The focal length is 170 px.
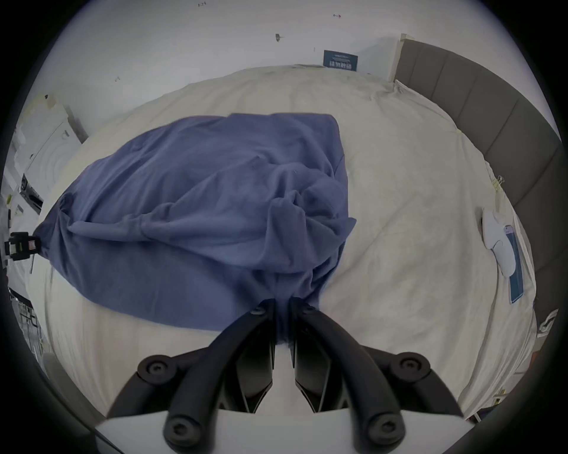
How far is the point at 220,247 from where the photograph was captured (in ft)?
0.433

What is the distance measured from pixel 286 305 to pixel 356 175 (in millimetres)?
159

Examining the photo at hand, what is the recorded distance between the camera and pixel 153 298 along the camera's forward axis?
0.119m

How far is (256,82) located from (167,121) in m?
0.280

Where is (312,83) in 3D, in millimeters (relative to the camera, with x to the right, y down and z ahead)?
(78, -403, 354)

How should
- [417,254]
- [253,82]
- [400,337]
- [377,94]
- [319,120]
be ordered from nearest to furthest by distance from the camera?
[400,337] < [417,254] < [319,120] < [377,94] < [253,82]

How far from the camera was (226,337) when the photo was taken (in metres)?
0.062

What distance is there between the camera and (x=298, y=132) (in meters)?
0.182

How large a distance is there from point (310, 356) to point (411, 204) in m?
0.188

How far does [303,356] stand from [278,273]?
0.203ft

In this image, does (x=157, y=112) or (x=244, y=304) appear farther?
(x=157, y=112)

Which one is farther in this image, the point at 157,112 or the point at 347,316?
the point at 157,112

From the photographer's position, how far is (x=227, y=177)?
0.155 meters

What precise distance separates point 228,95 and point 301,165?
1.161ft

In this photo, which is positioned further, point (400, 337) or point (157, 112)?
point (157, 112)

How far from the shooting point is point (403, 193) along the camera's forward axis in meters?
0.167

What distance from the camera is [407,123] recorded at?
0.252 m

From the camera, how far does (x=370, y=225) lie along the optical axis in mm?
151

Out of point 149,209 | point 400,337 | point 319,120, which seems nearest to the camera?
point 400,337

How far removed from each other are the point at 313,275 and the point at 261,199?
75mm

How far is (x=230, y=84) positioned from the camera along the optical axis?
38.3 centimetres

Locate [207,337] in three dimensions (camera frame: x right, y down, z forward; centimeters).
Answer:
(-6.4, 9.1, 11.0)

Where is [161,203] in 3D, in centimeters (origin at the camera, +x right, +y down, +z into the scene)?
(-13.7, -2.7, 15.5)
